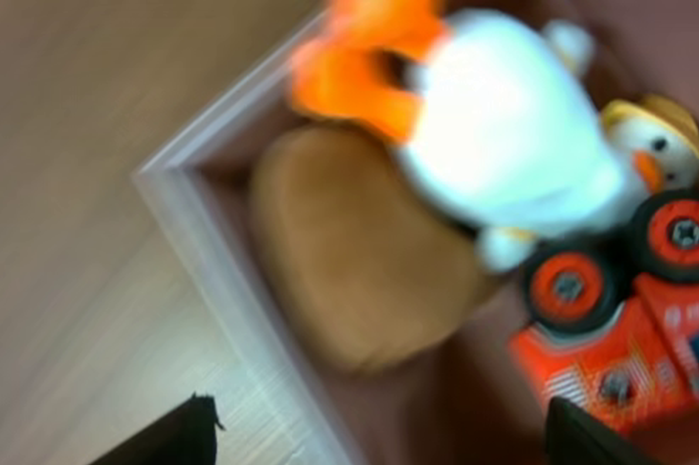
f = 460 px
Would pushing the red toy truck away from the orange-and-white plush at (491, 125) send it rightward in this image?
yes
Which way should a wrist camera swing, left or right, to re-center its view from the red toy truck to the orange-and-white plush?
left
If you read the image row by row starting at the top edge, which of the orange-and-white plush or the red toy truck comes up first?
the orange-and-white plush
